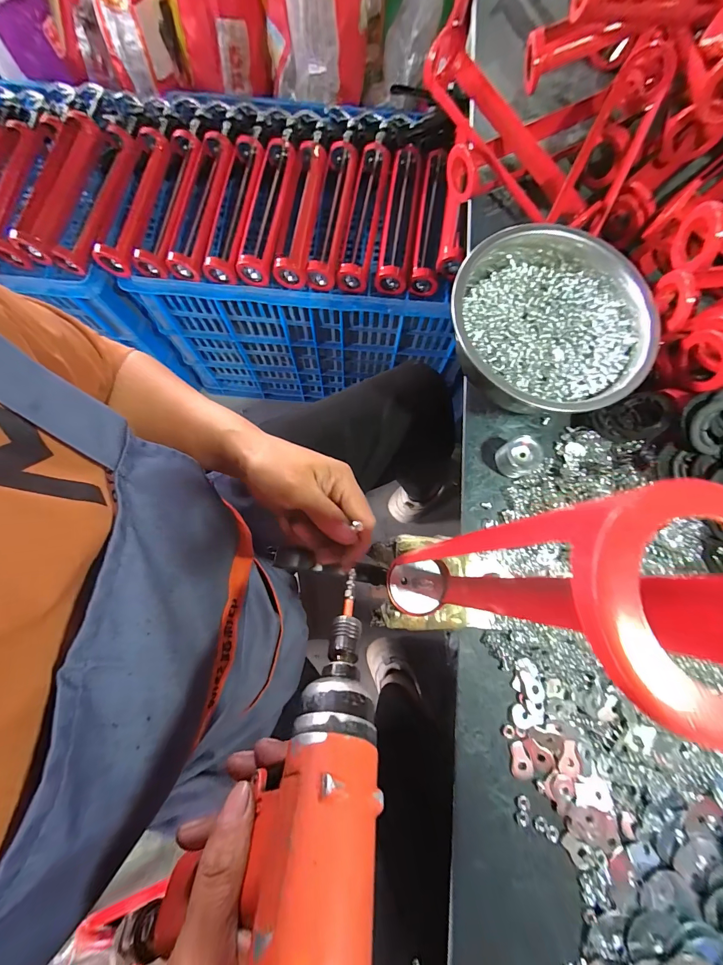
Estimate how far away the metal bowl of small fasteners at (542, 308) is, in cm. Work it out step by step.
Edge pixels: (452, 321), (661, 322)
Actual span: about 20.6 cm
Span in the image = sqrt((661 - 452)^2 + (322 - 321)^2) = 209 px
Focal length: about 360 px
Depth = focal length * actual span / span in the image = 360 * 20.6 / 209 = 35.5 cm
